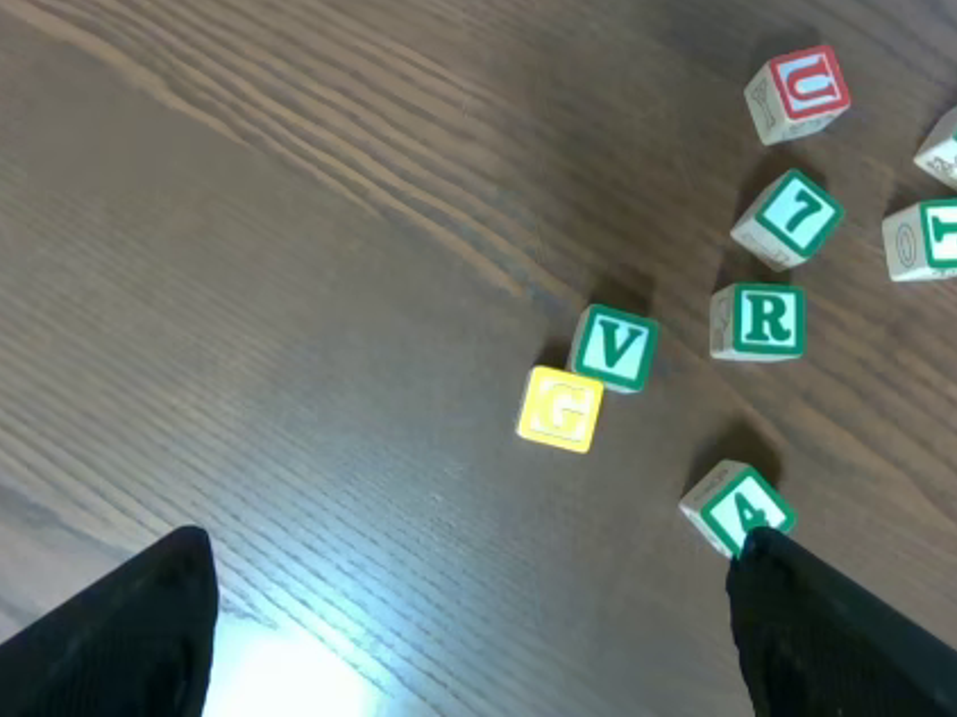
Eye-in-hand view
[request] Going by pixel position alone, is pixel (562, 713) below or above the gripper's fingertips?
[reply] below
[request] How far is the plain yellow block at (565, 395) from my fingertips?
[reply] 0.21 meters
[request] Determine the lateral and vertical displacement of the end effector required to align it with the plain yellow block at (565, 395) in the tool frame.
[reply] 0.04 meters right and 0.09 meters down
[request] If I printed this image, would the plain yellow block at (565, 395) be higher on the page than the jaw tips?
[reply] yes
